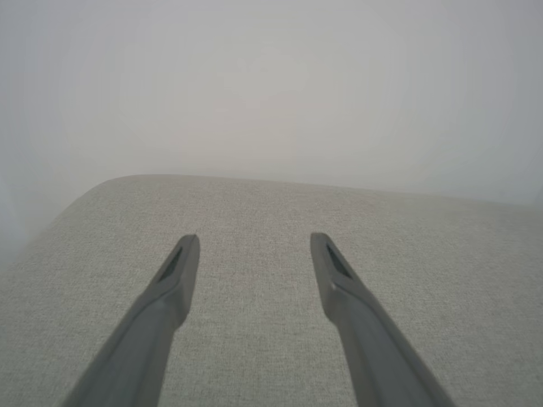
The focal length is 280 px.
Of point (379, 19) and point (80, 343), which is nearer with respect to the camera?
point (80, 343)

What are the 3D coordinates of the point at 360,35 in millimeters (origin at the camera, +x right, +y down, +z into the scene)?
(162, -307, 500)

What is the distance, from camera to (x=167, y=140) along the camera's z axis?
1.945 ft

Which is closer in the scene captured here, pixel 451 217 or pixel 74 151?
pixel 451 217

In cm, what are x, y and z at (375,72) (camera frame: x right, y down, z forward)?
(20.4, -25.7, 54.3)

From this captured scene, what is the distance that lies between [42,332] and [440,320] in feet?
1.103

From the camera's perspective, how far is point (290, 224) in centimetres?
35.4

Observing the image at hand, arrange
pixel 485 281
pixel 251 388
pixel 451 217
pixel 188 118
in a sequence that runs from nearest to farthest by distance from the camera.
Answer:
pixel 251 388
pixel 485 281
pixel 451 217
pixel 188 118

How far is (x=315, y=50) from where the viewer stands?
51.1 centimetres

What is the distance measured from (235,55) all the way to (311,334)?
0.484 metres

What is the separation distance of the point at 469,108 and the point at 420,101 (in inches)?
4.47

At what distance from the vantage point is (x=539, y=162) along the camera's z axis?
67.6 centimetres

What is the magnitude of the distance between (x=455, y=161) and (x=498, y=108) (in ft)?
0.443

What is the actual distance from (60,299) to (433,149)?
71.6 centimetres

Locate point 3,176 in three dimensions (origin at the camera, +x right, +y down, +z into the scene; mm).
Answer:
(-655, -66, 628)

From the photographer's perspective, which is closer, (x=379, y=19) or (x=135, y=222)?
(x=135, y=222)

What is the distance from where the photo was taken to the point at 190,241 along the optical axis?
10.0cm

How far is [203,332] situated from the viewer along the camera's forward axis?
226mm

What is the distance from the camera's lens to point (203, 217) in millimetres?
358

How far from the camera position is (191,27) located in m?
0.476

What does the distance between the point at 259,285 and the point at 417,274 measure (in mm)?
165

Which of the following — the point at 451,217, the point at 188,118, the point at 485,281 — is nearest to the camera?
the point at 485,281

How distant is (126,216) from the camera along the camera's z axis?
0.355 m
